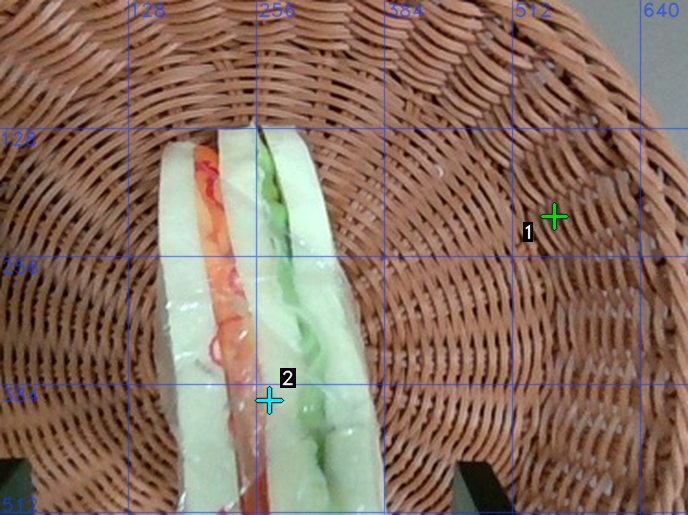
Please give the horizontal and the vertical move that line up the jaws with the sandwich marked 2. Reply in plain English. The alignment correction needed for the sandwich marked 2 in the gripper frame is 0.4 cm to the right and 1.0 cm up.
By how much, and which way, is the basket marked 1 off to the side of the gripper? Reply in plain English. With respect to the gripper tips, the lateral displacement of the basket marked 1 is 10.1 cm to the right.
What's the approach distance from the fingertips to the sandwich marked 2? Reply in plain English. Along where the gripper points, the separation between its tips and the sandwich marked 2 is 1.8 cm.
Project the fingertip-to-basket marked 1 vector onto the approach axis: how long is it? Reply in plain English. The axial distance from the jaws to the basket marked 1 is 9.3 cm.
